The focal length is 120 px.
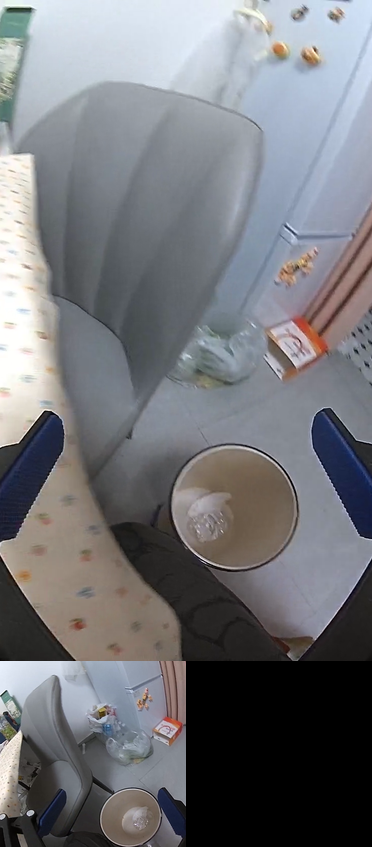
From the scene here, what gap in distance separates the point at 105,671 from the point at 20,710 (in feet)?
2.648

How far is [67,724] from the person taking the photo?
0.413 metres

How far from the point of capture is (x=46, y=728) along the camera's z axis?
0.585m

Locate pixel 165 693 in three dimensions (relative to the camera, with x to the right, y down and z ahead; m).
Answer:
(0.657, -0.583, 0.822)

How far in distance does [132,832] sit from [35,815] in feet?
1.943

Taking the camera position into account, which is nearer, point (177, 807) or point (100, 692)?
point (177, 807)

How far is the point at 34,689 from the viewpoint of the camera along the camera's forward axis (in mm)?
849

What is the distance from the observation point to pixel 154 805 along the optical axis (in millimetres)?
379

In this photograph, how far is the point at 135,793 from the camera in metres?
0.446

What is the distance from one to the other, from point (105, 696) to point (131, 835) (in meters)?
1.117

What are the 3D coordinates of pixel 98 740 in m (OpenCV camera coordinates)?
(0.067, -0.168, 1.384)

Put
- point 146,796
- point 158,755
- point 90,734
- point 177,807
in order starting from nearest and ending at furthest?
point 177,807, point 146,796, point 158,755, point 90,734

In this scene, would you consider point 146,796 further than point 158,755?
No

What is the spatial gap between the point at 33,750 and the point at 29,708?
10.97 inches

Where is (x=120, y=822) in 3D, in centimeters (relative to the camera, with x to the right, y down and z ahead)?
(13.4, 36.9, 53.2)

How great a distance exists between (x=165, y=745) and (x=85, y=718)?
0.884m

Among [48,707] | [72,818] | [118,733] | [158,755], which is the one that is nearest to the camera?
[48,707]

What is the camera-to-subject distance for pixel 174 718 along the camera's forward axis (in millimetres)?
930

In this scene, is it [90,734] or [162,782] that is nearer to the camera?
[162,782]

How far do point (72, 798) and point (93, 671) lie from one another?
97.1cm

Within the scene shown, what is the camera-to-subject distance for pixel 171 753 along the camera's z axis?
0.845 meters

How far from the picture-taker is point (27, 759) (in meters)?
1.178

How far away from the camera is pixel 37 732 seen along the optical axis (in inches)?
24.92
